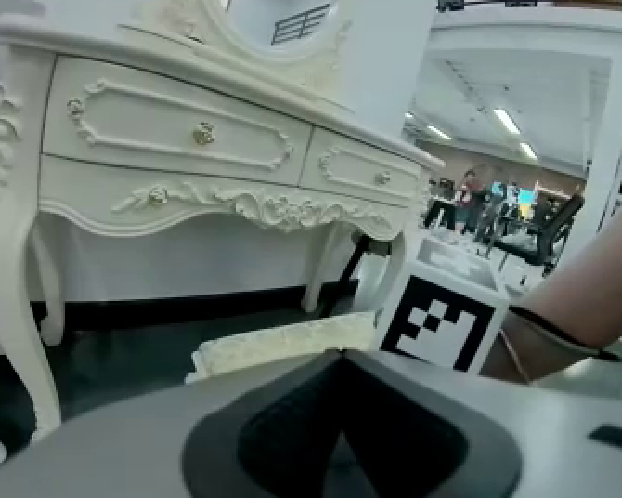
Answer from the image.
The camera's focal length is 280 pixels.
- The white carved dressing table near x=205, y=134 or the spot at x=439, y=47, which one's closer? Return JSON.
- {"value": "white carved dressing table near x=205, y=134"}
